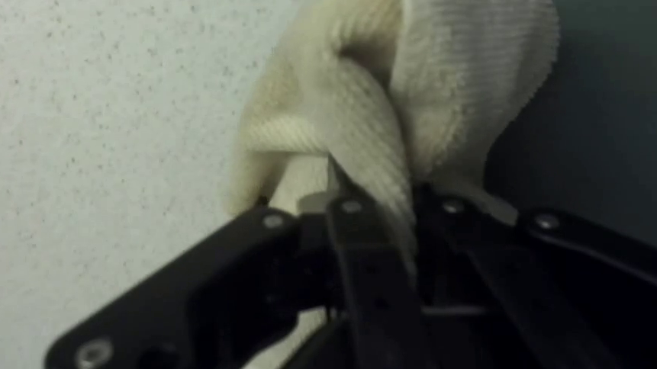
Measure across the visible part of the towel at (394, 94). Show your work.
Physical size ≈ 7.1 cm
Opposite edges: (267, 62), (507, 123)
Size in pixels = √((507 - 267)² + (123 - 62)²) = 248 px
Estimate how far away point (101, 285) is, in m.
0.31
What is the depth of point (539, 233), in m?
0.12
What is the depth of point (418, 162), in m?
0.14
